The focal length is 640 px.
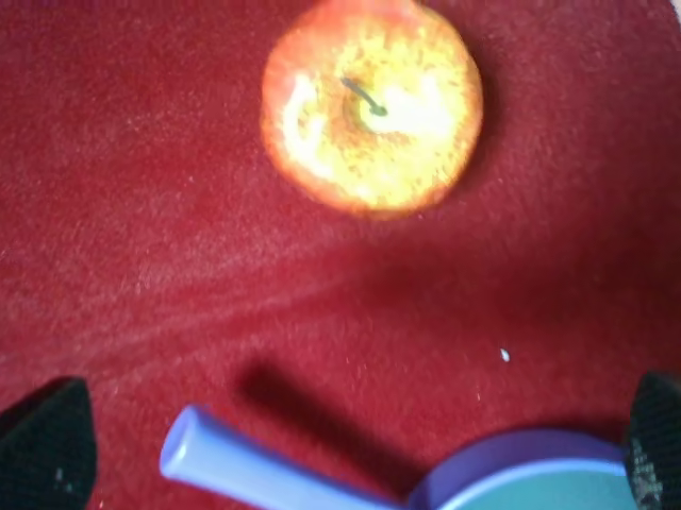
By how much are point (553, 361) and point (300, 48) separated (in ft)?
0.56

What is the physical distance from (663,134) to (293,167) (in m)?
0.16

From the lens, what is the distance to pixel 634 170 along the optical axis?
0.868 feet

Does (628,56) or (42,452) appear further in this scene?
(628,56)

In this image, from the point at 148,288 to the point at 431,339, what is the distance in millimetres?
119

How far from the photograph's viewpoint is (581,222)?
0.27 meters

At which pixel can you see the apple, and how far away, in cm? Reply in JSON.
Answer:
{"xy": [372, 106], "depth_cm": 19.6}

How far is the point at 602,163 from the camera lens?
0.26 metres

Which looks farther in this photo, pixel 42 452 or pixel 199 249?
pixel 199 249

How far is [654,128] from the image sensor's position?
0.860ft

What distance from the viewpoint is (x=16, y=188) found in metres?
0.26

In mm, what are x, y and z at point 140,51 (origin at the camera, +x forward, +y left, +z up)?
(251, 79, 80)

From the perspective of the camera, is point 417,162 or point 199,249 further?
point 199,249

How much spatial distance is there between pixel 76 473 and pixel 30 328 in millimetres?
197

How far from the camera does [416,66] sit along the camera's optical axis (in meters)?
0.19

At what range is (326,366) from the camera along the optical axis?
0.27 m

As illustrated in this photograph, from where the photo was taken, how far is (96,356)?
269 millimetres

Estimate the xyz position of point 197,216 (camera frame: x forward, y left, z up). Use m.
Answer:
(0.261, 0.060, 0.017)
